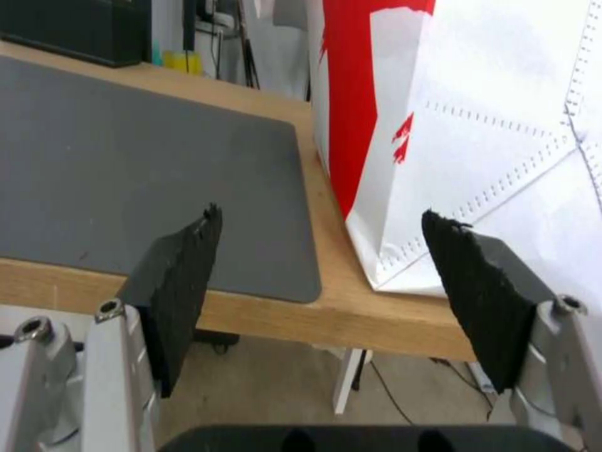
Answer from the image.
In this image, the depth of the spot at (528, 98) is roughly 17.5 cm.
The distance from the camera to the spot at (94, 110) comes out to 37.2 cm.
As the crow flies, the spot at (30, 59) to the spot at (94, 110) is 24.7 cm.
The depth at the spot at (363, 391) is 112.5 cm.
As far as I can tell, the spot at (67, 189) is 22.4 cm from the camera.
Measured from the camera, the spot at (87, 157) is 27.1 cm away.
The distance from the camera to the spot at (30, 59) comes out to 49.8 cm.
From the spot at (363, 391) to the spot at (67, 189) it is 109.7 cm.
